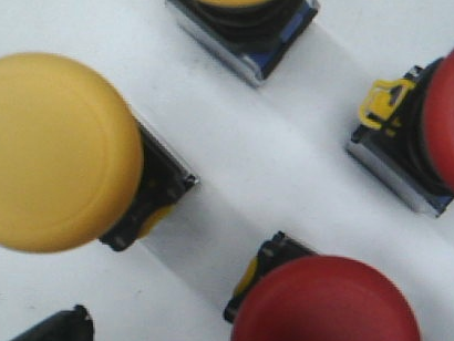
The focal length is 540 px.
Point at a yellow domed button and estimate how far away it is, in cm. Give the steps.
Location: (41, 155)
Endpoints: (39, 53), (39, 250)
Apparent span = 250 − 53 = 197 px
True span ≈ 3.7 cm
Distance from the camera = focal length × true span ÷ apparent span = 540 × 3.7 ÷ 197 = 10.1 cm
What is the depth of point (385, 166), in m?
0.157
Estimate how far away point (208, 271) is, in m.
0.178
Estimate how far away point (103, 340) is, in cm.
17.7
